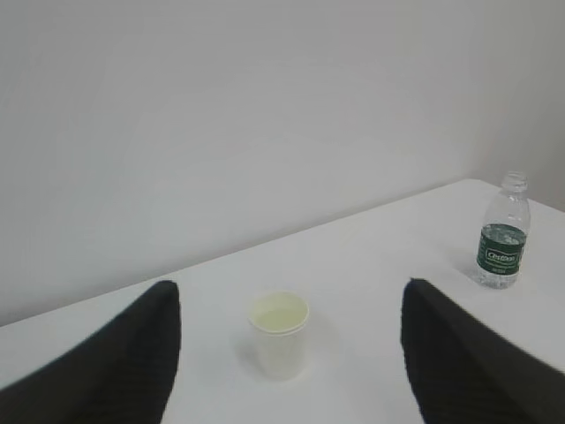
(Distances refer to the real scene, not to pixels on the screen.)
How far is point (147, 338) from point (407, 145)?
854mm

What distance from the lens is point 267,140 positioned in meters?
0.745

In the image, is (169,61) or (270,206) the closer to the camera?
(169,61)

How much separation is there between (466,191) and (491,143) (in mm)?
152

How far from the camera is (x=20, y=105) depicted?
1.853ft

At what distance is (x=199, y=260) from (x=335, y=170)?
0.998 feet

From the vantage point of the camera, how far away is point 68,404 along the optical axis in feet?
0.218

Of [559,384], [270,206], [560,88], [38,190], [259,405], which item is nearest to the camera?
[559,384]

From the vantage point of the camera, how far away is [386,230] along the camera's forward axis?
802mm

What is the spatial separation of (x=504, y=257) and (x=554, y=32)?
606 millimetres

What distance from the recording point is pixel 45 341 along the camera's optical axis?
0.599 meters

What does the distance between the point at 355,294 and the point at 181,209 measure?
1.034ft

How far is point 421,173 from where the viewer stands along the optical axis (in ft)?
3.079

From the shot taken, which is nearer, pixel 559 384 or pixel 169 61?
pixel 559 384

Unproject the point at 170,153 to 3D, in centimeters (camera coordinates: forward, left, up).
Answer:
(68.0, 17.5, 6.9)

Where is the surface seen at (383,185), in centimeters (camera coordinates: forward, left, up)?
(90.6, -21.1, 2.4)

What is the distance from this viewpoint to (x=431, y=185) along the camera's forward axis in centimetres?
96.8

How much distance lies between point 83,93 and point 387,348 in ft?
1.707

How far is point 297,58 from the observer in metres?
0.706

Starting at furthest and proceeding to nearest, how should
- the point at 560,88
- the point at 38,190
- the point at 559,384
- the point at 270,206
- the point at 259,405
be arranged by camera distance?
1. the point at 560,88
2. the point at 270,206
3. the point at 38,190
4. the point at 259,405
5. the point at 559,384

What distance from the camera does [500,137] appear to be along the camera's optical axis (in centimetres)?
100.0

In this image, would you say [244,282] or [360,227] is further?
[360,227]

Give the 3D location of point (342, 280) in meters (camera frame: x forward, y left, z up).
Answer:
(0.676, -0.092, -0.129)
